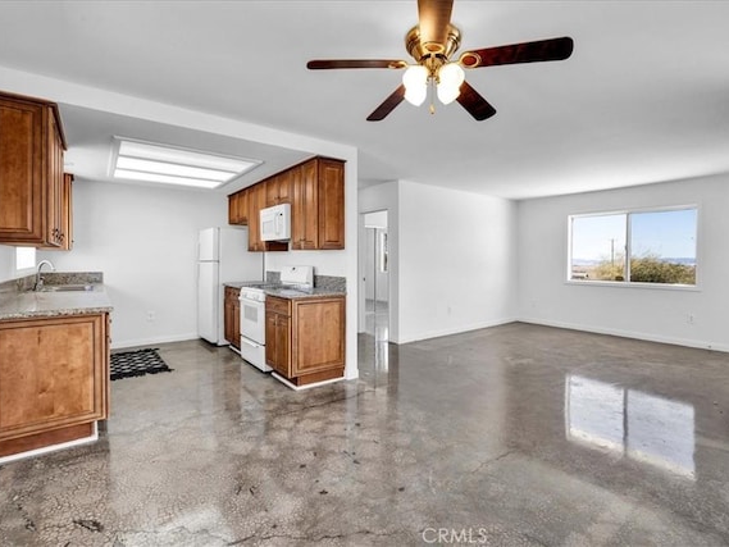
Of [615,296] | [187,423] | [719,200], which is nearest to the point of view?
[187,423]

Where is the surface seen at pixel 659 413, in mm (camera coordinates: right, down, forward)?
(2461, 1165, 3200)

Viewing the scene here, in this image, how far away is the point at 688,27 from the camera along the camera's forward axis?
1.98 metres

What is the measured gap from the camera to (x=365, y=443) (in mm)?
2684

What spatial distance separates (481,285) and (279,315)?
4.26 metres

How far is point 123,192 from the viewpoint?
5584mm

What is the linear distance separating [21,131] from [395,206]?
426cm

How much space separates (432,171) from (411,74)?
3575 millimetres

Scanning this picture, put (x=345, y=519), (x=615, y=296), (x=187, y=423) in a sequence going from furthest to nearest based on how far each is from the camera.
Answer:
1. (x=615, y=296)
2. (x=187, y=423)
3. (x=345, y=519)

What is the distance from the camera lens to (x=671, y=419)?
10.1ft

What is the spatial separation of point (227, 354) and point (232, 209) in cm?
234

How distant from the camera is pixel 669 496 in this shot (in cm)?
207

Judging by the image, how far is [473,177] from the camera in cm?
559

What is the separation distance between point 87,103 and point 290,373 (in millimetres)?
2668

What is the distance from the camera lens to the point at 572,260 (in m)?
6.93

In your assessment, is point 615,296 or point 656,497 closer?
point 656,497

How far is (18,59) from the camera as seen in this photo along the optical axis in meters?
2.42

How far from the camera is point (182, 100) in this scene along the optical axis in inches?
117

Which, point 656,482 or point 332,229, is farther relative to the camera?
point 332,229

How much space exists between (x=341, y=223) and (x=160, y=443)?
2.49 m

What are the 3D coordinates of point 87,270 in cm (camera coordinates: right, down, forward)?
(-369, -3, 534)

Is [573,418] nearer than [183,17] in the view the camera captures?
No

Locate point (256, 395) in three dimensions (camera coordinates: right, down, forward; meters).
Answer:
(-0.99, 1.13, 3.67)
